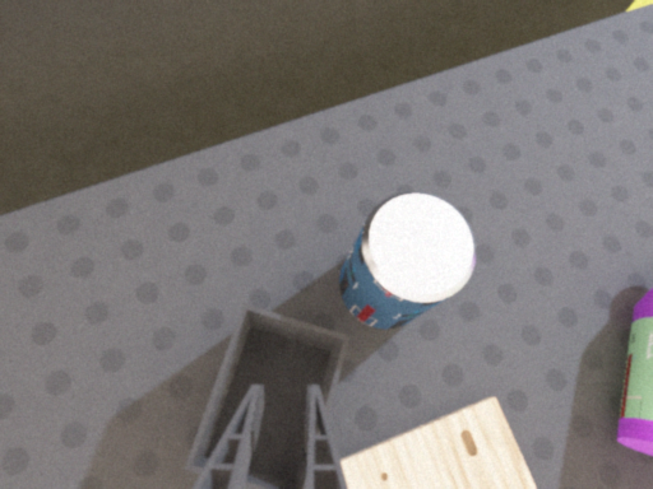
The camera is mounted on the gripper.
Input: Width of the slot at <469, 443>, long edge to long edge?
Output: 0.9 centimeters
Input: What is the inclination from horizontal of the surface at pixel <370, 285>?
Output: 90 deg
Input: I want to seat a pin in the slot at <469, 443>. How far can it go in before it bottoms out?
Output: 0.8 centimeters
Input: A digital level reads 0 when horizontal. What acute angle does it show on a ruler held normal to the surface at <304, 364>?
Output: 90 deg
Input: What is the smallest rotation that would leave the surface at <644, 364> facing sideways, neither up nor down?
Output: 16 deg
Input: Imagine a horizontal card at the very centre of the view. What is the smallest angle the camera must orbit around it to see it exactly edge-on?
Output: 70 deg
